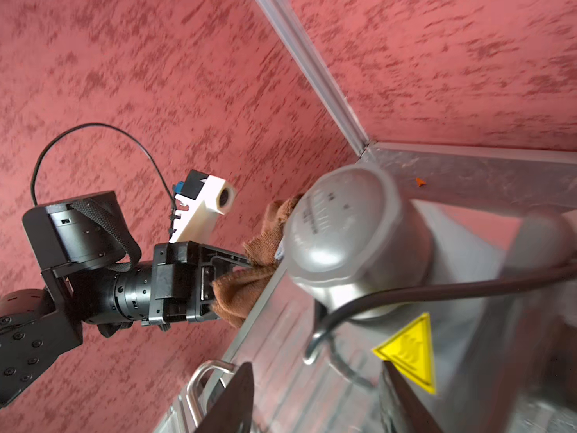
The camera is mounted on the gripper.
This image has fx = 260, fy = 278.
You point straight at the cap after moving 15 millimeters to the right and 29 millimeters up.
The left-right offset of the yellow warning sticker with respect to the end effector is 46 millimeters to the right.
In this image, the depth of the cap is roughly 120 millimeters.
In the gripper's forward direction, the gap from the tips to the yellow warning sticker measures 24 millimeters.
